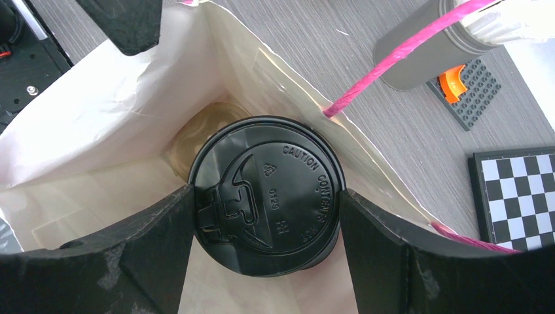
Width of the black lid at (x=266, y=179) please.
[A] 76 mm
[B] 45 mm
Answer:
[A] 76 mm
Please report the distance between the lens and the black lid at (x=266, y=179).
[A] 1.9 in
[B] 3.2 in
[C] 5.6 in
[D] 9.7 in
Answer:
[C] 5.6 in
